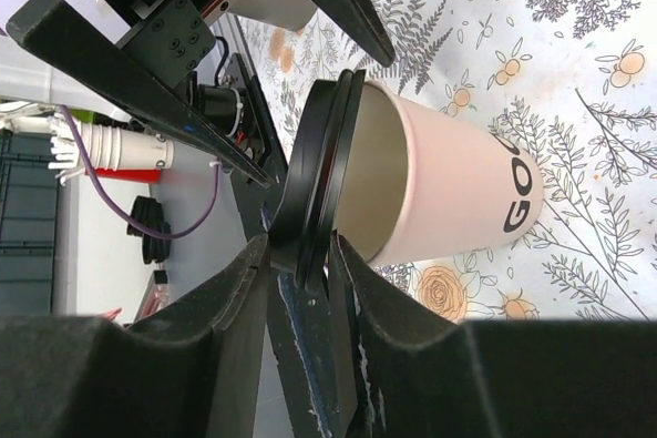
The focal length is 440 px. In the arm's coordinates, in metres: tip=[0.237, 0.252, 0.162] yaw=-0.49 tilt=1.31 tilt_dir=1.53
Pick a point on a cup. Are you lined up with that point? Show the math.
Cup: at (437, 187)
Going straight down, the gripper lands at: (303, 243)
Gap right in the picture ≈ 0.013 m
Gap up in the picture ≈ 0.023 m
Picture right, in the arm's axes = (cos(yaw), sin(yaw)) = (cos(-0.49), sin(-0.49)) = (0.882, -0.471)
Picture up, in the arm's axes = (-sin(yaw), cos(yaw)) = (0.471, 0.882)
Move = gap right × picture right + gap up × picture up = 0.013 × (0.882, -0.471) + 0.023 × (0.471, 0.882) = (0.022, 0.014) m
New position = tip + move = (0.237, 0.252) + (0.022, 0.014) = (0.259, 0.266) m
Length of the move = √(0.022² + 0.014²) = 0.026 m
Lined up (within 0.02 m)? 0.026 ≥ 0.02, so no
